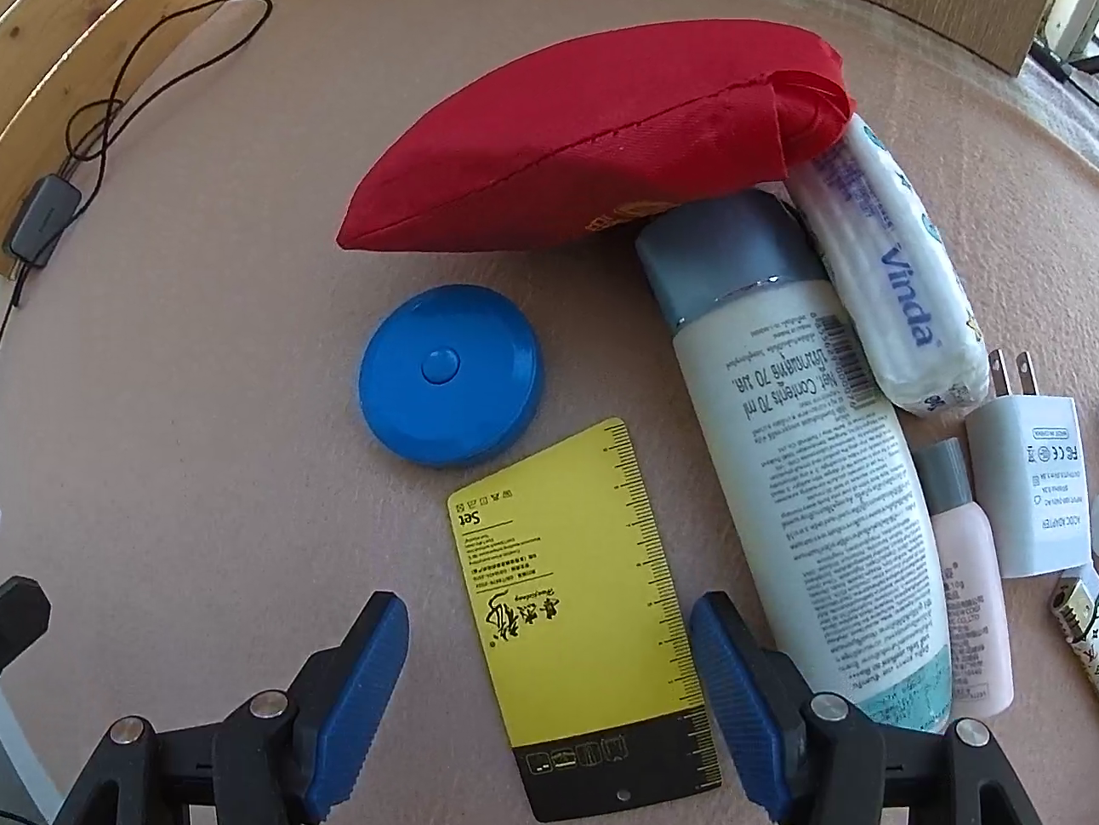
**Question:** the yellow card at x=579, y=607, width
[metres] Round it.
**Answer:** 0.05 m.

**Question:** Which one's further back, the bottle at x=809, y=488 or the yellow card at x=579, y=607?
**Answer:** The yellow card.

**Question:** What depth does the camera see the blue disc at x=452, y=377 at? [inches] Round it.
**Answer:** 5 in.

